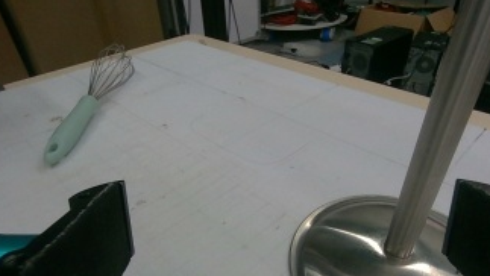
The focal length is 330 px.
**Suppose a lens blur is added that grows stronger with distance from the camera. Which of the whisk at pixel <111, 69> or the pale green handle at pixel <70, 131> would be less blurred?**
The pale green handle

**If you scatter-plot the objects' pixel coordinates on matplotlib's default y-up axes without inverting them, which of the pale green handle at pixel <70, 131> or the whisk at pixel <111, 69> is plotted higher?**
The pale green handle

